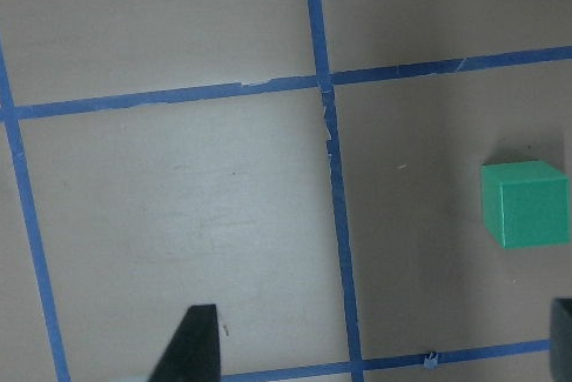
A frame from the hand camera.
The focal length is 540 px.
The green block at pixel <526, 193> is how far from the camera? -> approximately 37.8cm
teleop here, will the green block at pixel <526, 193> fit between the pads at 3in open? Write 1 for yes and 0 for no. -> 1
